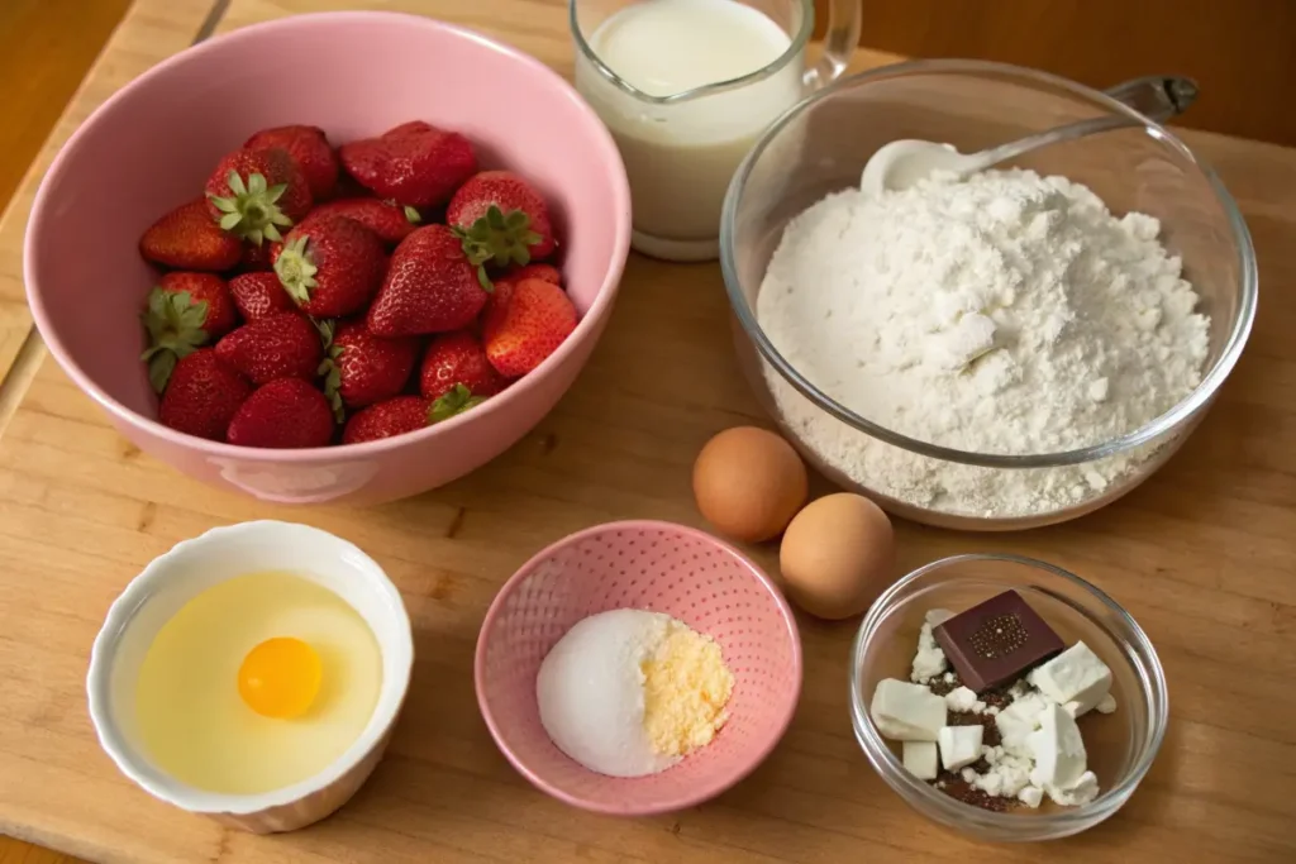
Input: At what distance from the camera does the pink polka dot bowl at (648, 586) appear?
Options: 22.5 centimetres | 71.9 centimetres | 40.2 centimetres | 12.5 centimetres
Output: 71.9 centimetres
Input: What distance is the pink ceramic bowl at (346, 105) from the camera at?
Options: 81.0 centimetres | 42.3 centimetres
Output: 81.0 centimetres
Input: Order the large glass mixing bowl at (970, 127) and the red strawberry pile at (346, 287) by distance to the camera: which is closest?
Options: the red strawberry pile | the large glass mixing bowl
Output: the red strawberry pile
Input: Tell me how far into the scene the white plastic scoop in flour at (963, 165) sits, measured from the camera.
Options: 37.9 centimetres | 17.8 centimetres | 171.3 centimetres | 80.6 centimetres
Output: 80.6 centimetres
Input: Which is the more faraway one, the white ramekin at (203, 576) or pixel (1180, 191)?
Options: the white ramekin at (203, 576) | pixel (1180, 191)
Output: pixel (1180, 191)
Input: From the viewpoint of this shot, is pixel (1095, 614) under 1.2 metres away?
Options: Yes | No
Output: Yes
